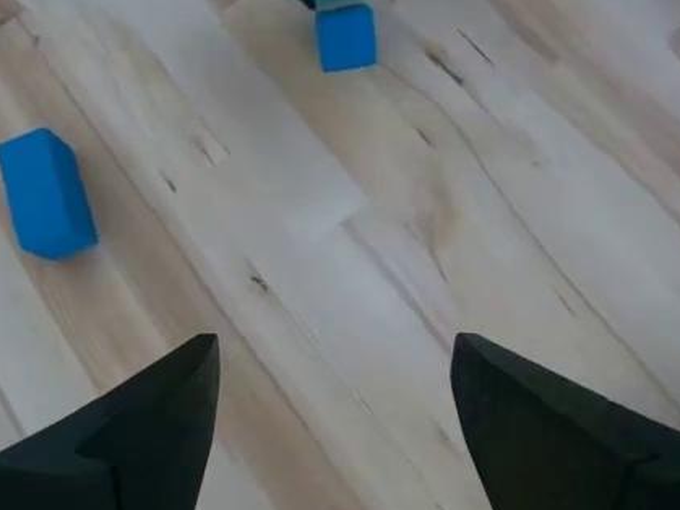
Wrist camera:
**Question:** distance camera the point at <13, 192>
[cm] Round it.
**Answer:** 26 centimeters.

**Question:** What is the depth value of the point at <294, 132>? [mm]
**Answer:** 295 millimeters.

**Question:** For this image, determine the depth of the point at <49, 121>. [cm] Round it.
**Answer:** 30 centimeters.

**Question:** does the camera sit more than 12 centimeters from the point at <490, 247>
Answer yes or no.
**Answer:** Yes.

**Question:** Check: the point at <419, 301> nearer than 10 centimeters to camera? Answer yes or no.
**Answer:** No.

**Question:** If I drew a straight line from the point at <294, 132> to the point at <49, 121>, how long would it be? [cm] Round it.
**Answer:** 15 centimeters.

